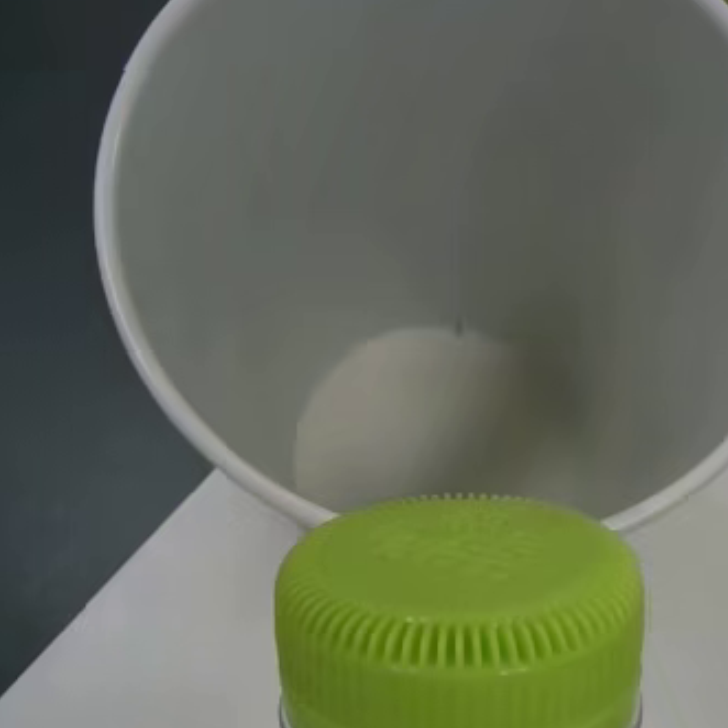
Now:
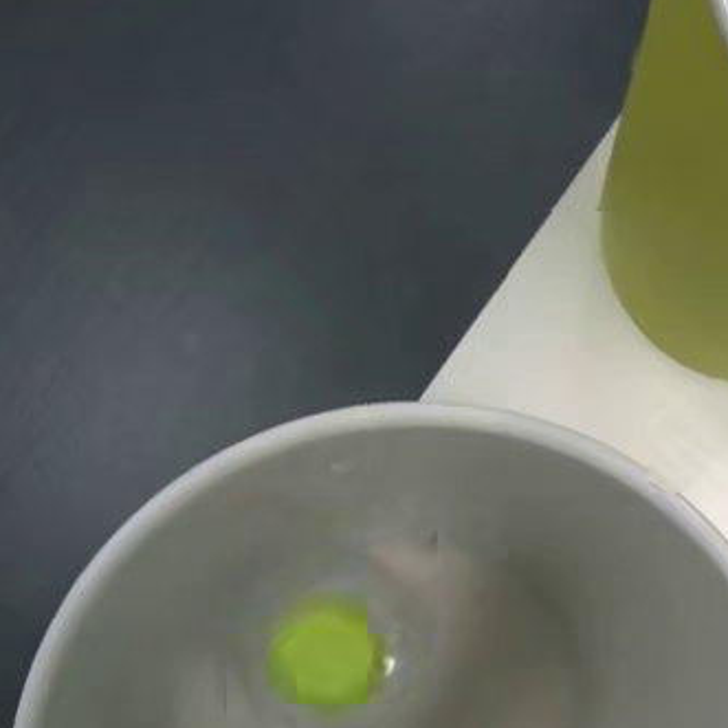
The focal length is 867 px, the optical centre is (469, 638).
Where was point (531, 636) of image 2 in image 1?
[545, 413]
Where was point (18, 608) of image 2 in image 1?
[72, 354]
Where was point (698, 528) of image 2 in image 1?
[715, 3]
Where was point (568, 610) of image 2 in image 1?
[583, 366]
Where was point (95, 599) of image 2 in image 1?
out of view
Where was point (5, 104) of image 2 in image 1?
out of view
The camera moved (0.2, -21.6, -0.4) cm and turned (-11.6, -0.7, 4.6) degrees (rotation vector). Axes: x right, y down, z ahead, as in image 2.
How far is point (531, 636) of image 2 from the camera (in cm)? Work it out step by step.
Match in image 1: (545, 413)
Lens distortion: small
Without the rotation = (545, 413) rotated by (11.6, 0.7, -4.6) degrees = (535, 206)
Shift in y = 206 - 636 = -430 px
Pixels from centre = 206 - 638 = -432 px
Depth = (focal length * move down - pixels from centre * move ahead) / shift = (867 * (-21.6) - (-432) * (-0.4)) / (-430) = (-18727.2 - 172.8) / (-430) = -18900 / (-430) = 44.0 cm
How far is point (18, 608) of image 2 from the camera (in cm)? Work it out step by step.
Match in image 1: (72, 354)
Lens distortion: small
Without the rotation = (72, 354) rotated by (11.6, 0.7, -4.6) degrees = (19, 182)
Shift in y = 182 - 608 = -426 px
Pixels from centre = 182 - 638 = -456 px
Depth = (focal length * move down - pixels from centre * move ahead) / shift = (867 * (-21.6) - (-456) * (-0.4)) / (-426) = (-18727.2 - 182.4) / (-426) = -18909.6 / (-426) = 44.4 cm
